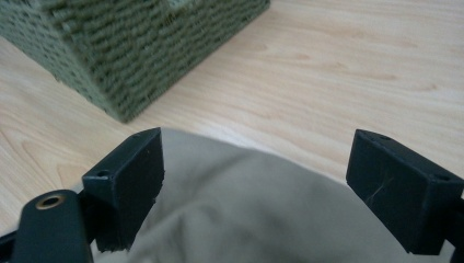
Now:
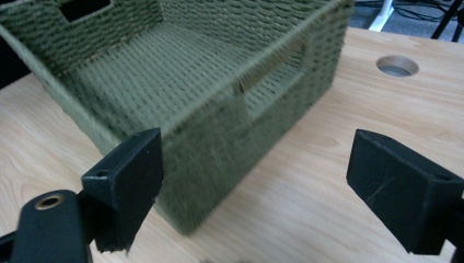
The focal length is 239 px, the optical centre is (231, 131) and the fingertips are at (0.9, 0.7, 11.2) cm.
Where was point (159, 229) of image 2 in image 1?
[101, 122]
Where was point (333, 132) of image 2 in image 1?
[264, 40]
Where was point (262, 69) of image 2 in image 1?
out of view
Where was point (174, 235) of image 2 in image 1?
[114, 124]
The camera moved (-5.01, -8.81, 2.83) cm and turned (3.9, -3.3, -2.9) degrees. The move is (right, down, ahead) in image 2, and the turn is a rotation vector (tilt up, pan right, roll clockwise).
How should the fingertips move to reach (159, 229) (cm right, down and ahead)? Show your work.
Same point in image 1: (101, 122)
Lens distortion: small
Corrected for the turn = (101, 122) rotated by (-3.9, 3.3, 2.9) degrees = (119, 132)
Parallax in y = 132 − 229 = -97 px
Pixels from centre = 132 − 131 = 1 px
Depth = (focal length × move down − pixels from centre × move ahead) / parallax = (239 × (-8.81) − 1 × 2.83) / (-97) = (-2105.59 − 2.83) / (-97) = -2108.42 / (-97) = 21.7 cm
Right of the camera = (x − centre x) × depth / focal length = (159 − 231) × 21.7 / 239 = -6.5 cm
Down from the camera = (y − centre y) × depth / focal length = (229 − 131) × 21.7 / 239 = 8.9 cm
From the fingertips = (right, down, depth) − fingertips = (-6.5, 8.9, 21.7) − (0.9, 0.7, 11.2) = (-7.4, 8.2, 10.5) cm
Would closing now pinch that exact spot? no
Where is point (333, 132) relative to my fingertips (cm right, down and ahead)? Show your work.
Same point in image 1: (264, 40)
Lens distortion: small
Corrected for the turn = (264, 40) rotated by (-3.9, 3.3, 2.9) degrees = (281, 59)
Parallax in y = 59 − 132 = -73 px
Pixels from centre = 59 − 131 = -72 px
Depth = (focal length × move down − pixels from centre × move ahead) / parallax = (239 × (-8.81) − (-72) × 2.83) / (-73) = (-2105.59 − (-203.76)) / (-73) = -1901.83 / (-73) = 26.1 cm
Right of the camera = (x − centre x) × depth / focal length = (333 − 231) × 26.1 / 239 = 11.1 cm
Down from the camera = (y − centre y) × depth / focal length = (132 − 131) × 26.1 / 239 = 0.1 cm
From the fingertips = (right, down, depth) − fingertips = (11.1, 0.1, 26.1) − (0.9, 0.7, 11.2) = (10.2, -0.6, 14.9) cm
Would closing now pinch that exact spot? no
